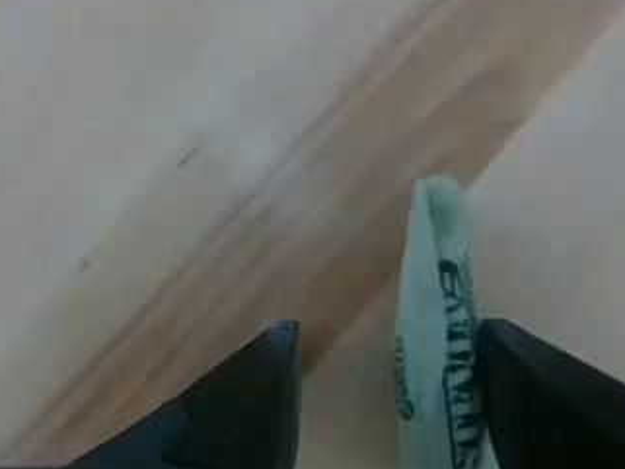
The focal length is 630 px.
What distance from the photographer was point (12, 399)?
0.370 ft

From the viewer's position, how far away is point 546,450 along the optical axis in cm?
7.9

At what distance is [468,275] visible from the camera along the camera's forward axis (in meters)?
0.101

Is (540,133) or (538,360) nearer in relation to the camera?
(538,360)

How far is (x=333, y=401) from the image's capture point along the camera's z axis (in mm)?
109

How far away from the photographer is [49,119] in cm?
11.5

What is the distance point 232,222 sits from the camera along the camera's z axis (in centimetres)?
11.2

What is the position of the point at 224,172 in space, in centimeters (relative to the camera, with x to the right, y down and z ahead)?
(-1.5, -1.1, 11.3)

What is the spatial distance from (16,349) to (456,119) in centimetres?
8.8

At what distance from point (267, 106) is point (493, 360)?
0.190 feet

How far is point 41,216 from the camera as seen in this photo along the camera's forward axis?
114mm

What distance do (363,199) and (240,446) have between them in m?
0.057

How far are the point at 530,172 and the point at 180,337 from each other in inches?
2.68

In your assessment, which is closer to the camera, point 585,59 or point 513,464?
point 513,464

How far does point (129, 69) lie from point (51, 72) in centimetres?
1.4

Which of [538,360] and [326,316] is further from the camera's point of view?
[326,316]

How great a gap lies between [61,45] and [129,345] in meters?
0.056

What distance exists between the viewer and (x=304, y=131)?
0.369 ft

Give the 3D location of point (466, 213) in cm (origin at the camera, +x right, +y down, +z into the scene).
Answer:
(2.7, -0.4, 11.0)

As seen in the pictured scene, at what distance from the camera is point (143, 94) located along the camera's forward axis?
0.376 ft

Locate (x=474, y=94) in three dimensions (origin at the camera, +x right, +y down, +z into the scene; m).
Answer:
(0.029, -0.025, 0.111)
